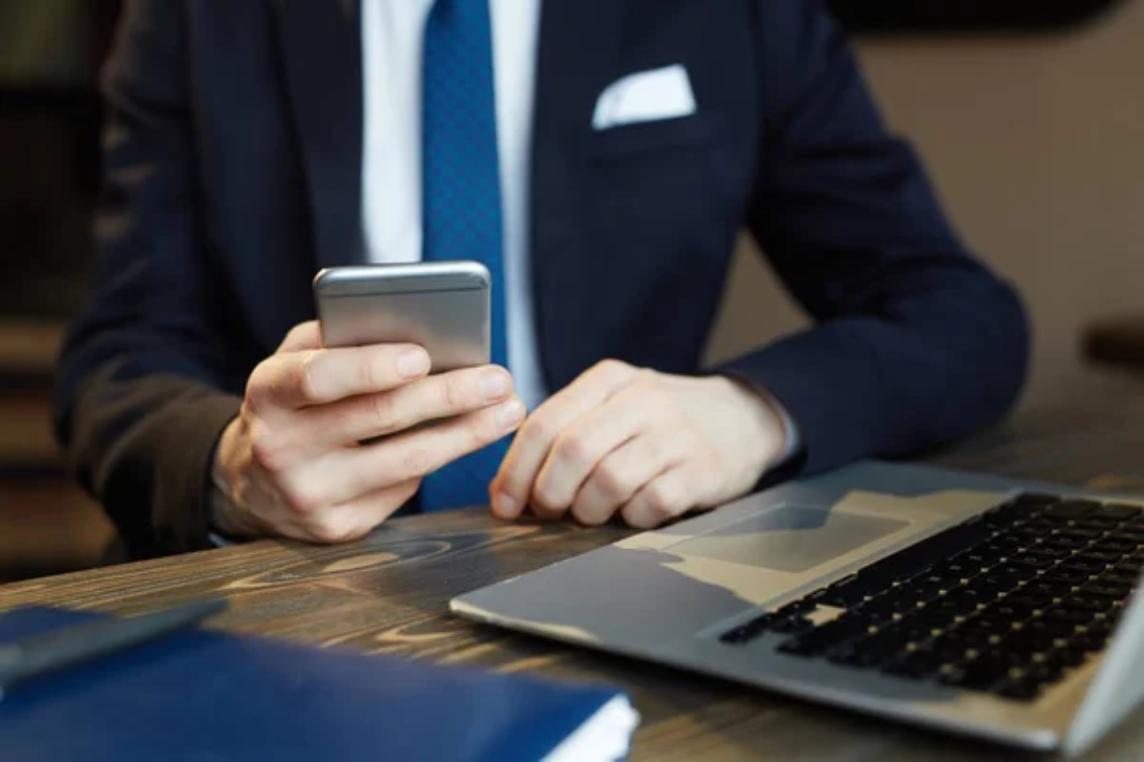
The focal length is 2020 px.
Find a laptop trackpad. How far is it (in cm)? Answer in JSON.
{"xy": [790, 538], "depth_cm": 86.8}
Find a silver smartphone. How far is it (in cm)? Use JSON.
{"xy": [410, 309], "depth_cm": 82.9}
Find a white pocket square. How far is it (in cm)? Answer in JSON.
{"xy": [645, 98], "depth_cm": 118.4}
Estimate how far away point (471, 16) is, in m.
1.106
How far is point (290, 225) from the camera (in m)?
1.161
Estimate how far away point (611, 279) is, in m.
1.185
